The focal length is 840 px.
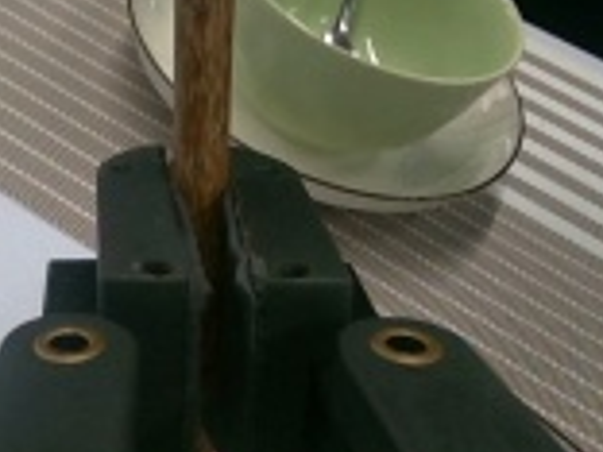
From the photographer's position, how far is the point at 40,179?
30.1 cm

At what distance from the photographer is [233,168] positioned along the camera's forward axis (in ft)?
0.372

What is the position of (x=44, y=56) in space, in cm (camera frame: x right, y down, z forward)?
(-11.0, -7.3, 34.6)

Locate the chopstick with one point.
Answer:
[206, 1]

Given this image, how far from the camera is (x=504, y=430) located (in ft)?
0.227

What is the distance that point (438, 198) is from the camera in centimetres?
32.9

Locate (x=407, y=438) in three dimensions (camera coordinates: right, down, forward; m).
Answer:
(0.008, 0.016, 0.067)

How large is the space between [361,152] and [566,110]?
0.546 ft

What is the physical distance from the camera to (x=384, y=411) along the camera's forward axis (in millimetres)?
70

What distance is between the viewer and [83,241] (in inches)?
11.42

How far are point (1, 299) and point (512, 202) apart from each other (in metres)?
0.235

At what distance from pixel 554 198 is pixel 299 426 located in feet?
1.135

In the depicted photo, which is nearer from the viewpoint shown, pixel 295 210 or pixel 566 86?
pixel 295 210

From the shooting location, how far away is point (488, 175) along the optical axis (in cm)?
35.2

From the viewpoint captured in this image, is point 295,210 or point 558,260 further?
point 558,260

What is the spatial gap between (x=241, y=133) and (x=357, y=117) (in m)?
0.050

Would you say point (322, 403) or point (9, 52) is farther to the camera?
point (9, 52)

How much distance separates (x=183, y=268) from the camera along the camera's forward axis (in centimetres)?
8.5
